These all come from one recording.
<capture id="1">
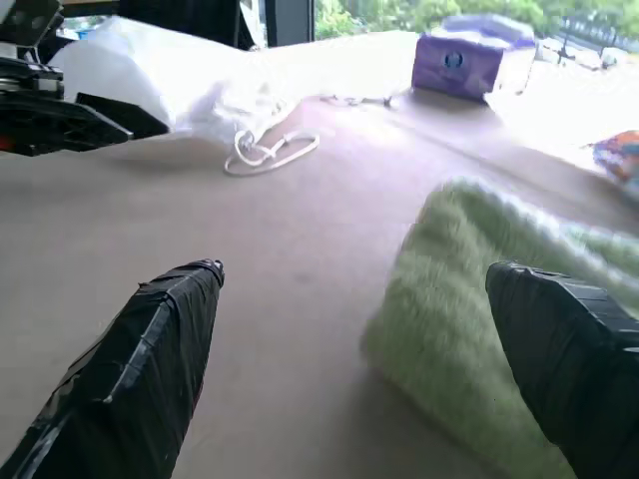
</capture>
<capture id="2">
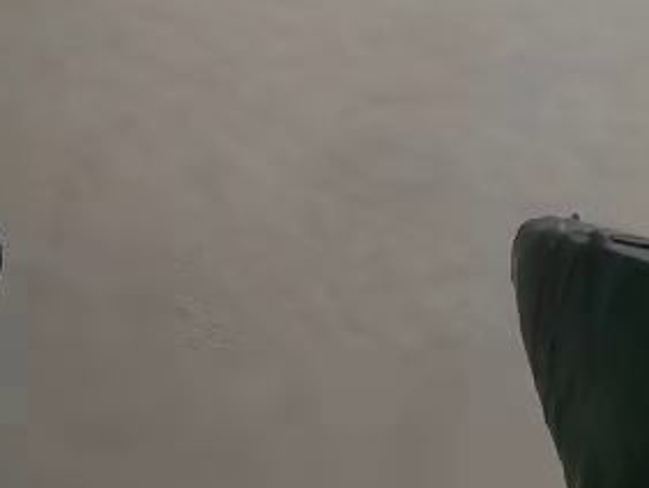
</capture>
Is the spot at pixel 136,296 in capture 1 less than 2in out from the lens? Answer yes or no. no
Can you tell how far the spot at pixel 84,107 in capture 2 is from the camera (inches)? Close to 6.2in.
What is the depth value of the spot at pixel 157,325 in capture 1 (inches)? Roughly 2.6in from the viewpoint.
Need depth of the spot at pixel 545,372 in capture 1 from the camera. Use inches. It's 2.9in away.
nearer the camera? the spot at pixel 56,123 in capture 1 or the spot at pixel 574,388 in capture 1 The spot at pixel 574,388 in capture 1 is closest.
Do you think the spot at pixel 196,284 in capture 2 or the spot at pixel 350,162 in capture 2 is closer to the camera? The spot at pixel 196,284 in capture 2, I think.
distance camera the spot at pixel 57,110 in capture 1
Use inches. 9.4in, roughly.
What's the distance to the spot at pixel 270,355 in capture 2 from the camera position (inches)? It's 5.6in away.
